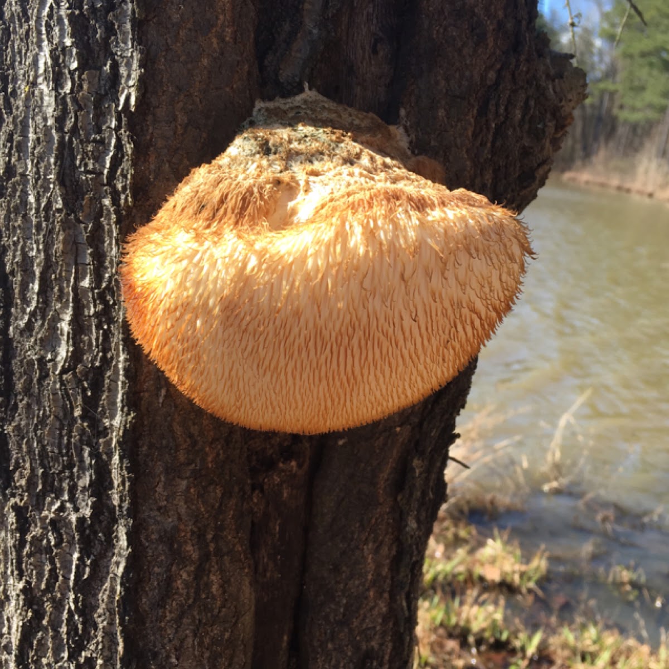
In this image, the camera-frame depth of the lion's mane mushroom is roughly 50.2 centimetres.
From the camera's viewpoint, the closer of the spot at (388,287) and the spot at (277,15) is the spot at (388,287).
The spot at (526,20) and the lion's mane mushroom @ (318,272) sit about 22.5 centimetres from each other.
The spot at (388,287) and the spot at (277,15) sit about 19.6 centimetres from each other.
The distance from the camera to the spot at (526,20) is 59.2 centimetres.
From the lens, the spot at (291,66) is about 57.4 centimetres away.
